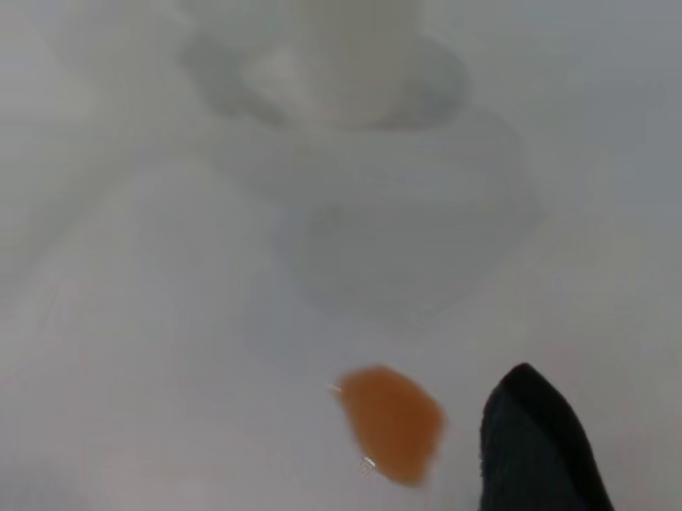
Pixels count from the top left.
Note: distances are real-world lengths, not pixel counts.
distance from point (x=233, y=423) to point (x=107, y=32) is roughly 235 mm
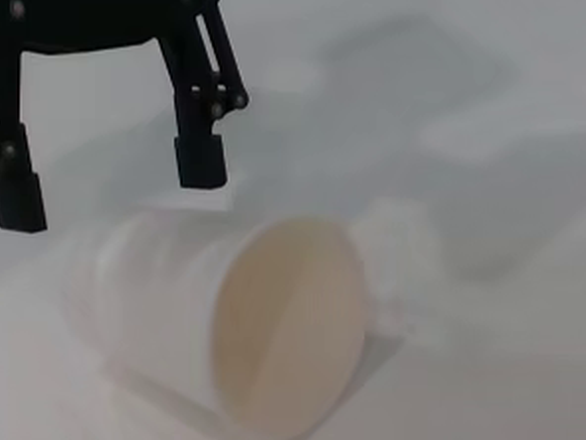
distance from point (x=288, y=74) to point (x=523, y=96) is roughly 112 mm
